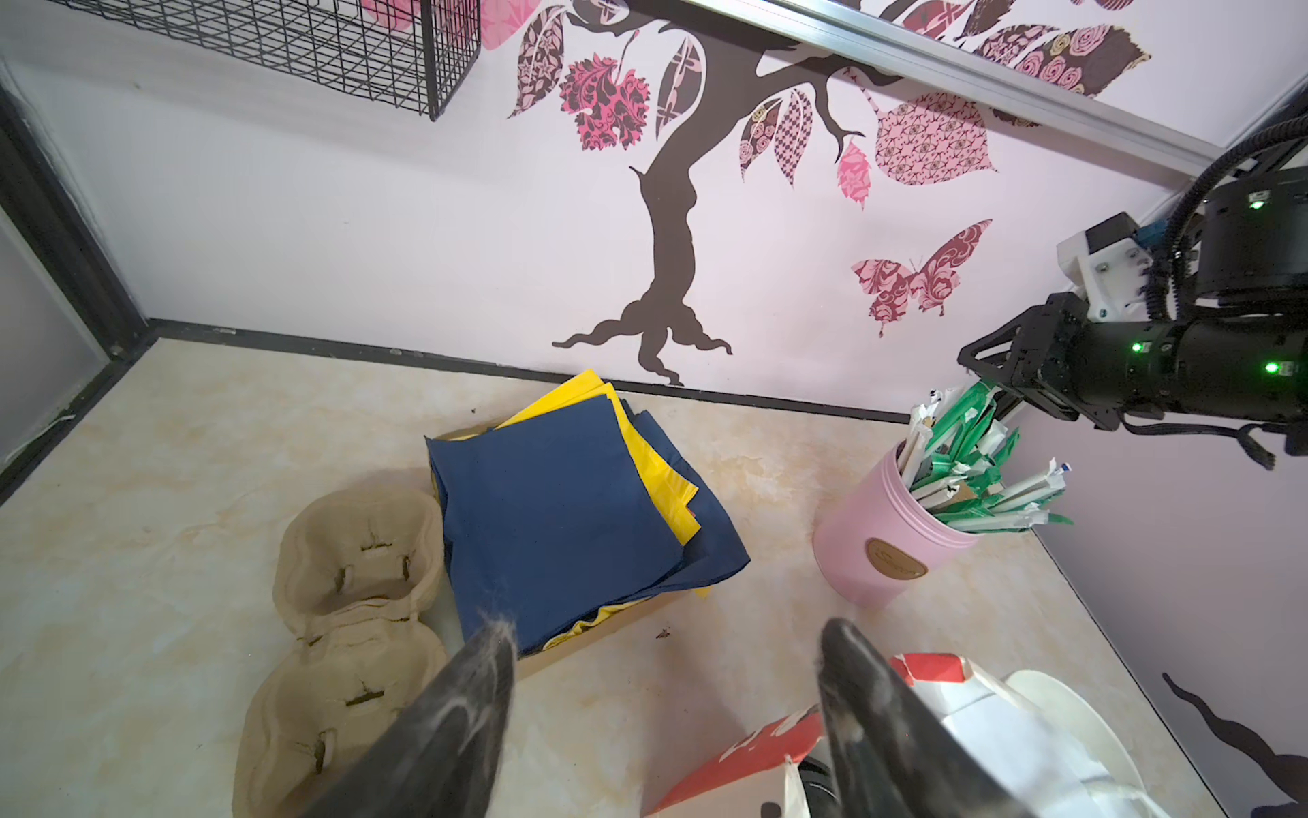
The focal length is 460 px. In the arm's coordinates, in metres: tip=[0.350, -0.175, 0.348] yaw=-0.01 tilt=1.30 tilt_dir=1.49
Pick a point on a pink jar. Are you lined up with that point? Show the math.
Pink jar: pixel (857, 527)
Spot straight below the gripper: below the picture
Gap right in the picture: about 0.278 m
Gap up in the picture: about 0.218 m
Picture right, in the arm's axes = (cos(yaw), sin(yaw)) = (cos(-0.01), sin(-0.01)) = (1.000, -0.010)
Picture up, in the arm's axes = (-sin(yaw), cos(yaw)) = (0.010, 1.000)
Move = gap right * picture right + gap up * picture up = 0.278 * (1.000, -0.010) + 0.218 * (0.010, 1.000) = (0.280, 0.215) m
Goal = tip + move = (0.350, -0.175) + (0.280, 0.215) = (0.630, 0.040) m
Distance to move = sqrt(0.280^2 + 0.215^2) = 0.353 m
Lined up (within 0.02 m)? 0.353 >= 0.02, so no
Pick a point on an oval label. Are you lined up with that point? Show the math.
Oval label: pixel (898, 559)
Spot straight below the gripper: below the picture
Gap right in the picture: about 0.304 m
Gap up in the picture: about 0.182 m
Picture right, in the arm's axes = (cos(yaw), sin(yaw)) = (cos(-0.01), sin(-0.01)) = (1.000, -0.010)
Picture up, in the arm's axes = (-sin(yaw), cos(yaw)) = (0.010, 1.000)
Move = gap right * picture right + gap up * picture up = 0.304 * (1.000, -0.010) + 0.182 * (0.010, 1.000) = (0.306, 0.179) m
Goal = tip + move = (0.350, -0.175) + (0.306, 0.179) = (0.656, 0.004) m
Distance to move = sqrt(0.306^2 + 0.179^2) = 0.355 m
Lined up (within 0.02 m)? 0.355 >= 0.02, so no
